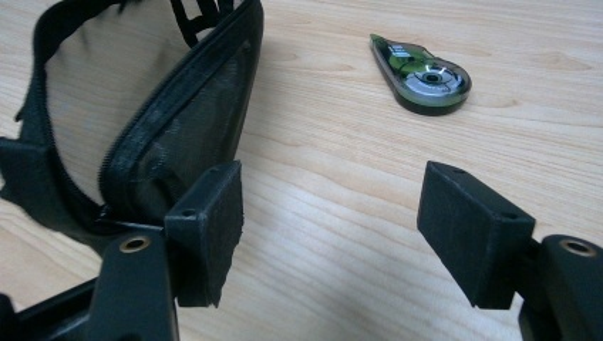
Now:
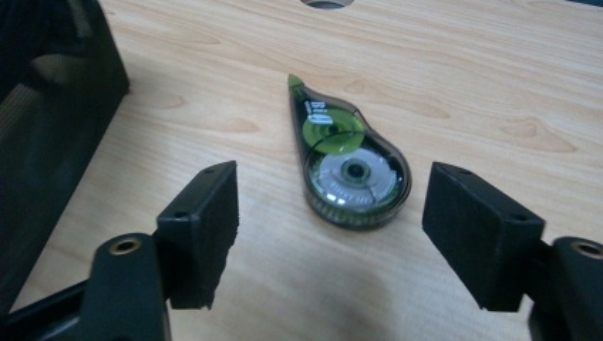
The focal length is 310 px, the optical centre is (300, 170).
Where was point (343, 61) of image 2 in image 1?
[405, 28]
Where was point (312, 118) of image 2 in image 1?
[395, 54]
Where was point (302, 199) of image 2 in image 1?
[394, 101]
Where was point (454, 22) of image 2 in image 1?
out of view
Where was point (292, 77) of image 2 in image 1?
[373, 35]
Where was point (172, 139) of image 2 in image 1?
[296, 76]
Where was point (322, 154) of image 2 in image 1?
[406, 72]
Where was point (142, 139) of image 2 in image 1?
[276, 77]
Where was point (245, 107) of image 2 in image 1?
[341, 57]
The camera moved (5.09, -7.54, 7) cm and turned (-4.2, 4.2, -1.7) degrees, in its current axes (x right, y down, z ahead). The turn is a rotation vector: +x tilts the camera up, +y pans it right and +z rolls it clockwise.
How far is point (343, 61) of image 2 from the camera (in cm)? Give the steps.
In image 1: (405, 28)
Lens distortion: small
Corrected for the turn = (405, 28) rotated by (4.2, -4.2, 1.7) degrees = (388, 6)
Parallax in y = 6 − 61 = -55 px
Pixels from centre = 6 − 170 = -164 px
Depth = (focal length × move down − pixels from centre × move ahead) ÷ parallax = (310 × (-7.54) − (-164) × 7) ÷ (-55) = (-2337.4 − (-1148)) ÷ (-55) = -1189.4 ÷ (-55) = 21.6 cm
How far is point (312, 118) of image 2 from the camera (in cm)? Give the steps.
In image 1: (395, 54)
Lens distortion: small
Corrected for the turn = (395, 54) rotated by (4.2, -4.2, 1.7) degrees = (377, 33)
Parallax in y = 33 − 118 = -85 px
Pixels from centre = 33 − 170 = -137 px
Depth = (focal length × move down − pixels from centre × move ahead) ÷ parallax = (310 × (-7.54) − (-137) × 7) ÷ (-85) = (-2337.4 − (-959)) ÷ (-85) = -1378.4 ÷ (-85) = 16.2 cm
